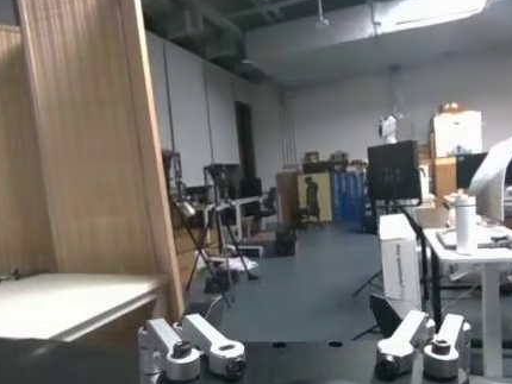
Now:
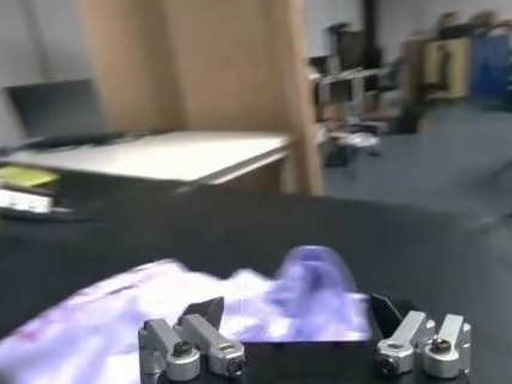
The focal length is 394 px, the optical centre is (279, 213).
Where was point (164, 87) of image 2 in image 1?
[34, 224]
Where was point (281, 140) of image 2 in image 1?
[149, 285]
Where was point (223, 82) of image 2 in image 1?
[96, 224]
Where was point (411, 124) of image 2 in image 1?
[286, 246]
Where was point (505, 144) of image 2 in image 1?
[364, 264]
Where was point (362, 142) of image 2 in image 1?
[242, 265]
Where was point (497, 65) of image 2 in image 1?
[354, 195]
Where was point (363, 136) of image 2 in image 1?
[242, 260]
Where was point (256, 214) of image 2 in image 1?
[106, 375]
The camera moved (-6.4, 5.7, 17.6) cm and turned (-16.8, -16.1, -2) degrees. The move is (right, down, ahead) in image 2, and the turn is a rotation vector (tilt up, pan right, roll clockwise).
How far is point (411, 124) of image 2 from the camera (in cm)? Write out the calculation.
In image 1: (286, 246)
Lens distortion: small
Without the rotation = (286, 246) rotated by (16.8, 16.1, 2) degrees = (403, 129)
Disparity in x = 403 - 411 = -8 px, too small to triangulate
Estimated depth ≈ 515.8 cm
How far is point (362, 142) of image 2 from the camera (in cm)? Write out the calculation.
In image 1: (242, 265)
Lens distortion: small
Without the rotation = (242, 265) rotated by (16.8, 16.1, 2) degrees = (355, 148)
Disparity in x = 355 - 362 = -7 px, too small to triangulate
Estimated depth ≈ 442.4 cm
